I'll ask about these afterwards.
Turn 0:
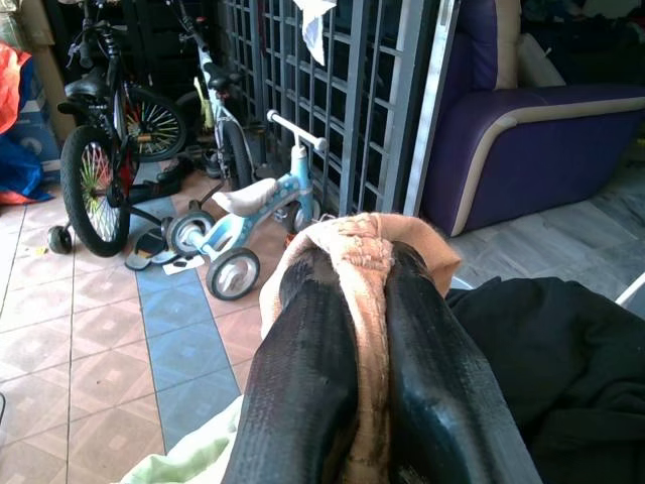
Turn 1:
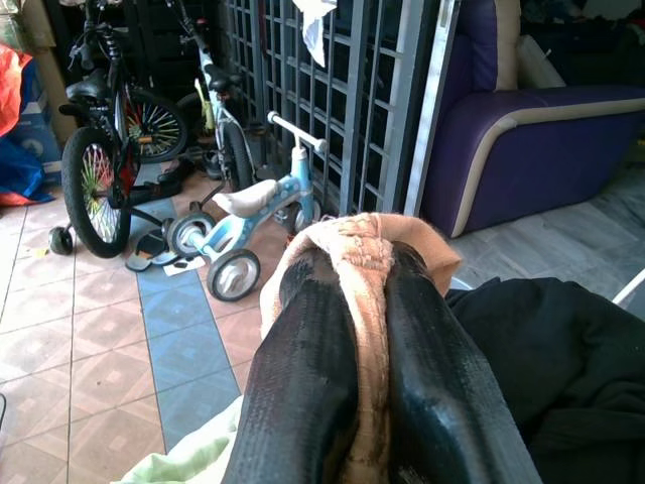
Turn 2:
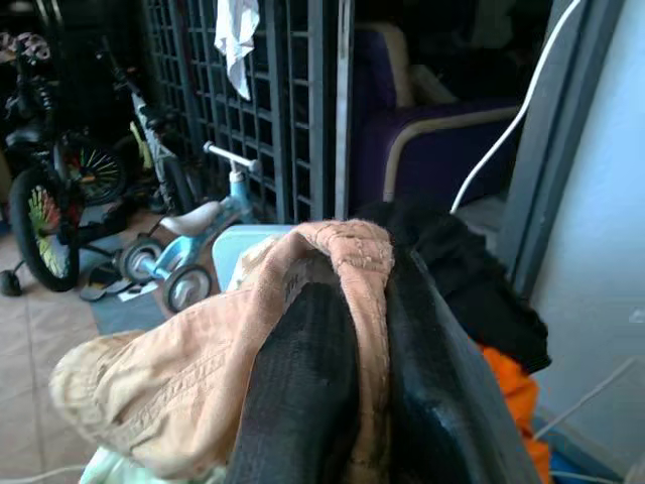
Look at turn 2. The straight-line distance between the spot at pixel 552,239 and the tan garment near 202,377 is three feet.
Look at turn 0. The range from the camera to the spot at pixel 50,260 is five feet.
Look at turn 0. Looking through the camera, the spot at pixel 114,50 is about five feet away.
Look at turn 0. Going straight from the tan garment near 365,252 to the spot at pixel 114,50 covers six feet.
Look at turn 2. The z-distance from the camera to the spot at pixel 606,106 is two feet.
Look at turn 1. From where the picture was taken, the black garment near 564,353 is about one foot away.
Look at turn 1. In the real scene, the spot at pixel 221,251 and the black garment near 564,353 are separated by four feet, point to point.
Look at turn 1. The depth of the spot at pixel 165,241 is five feet.
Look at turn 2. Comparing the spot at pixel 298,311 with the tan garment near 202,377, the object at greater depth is the tan garment near 202,377.
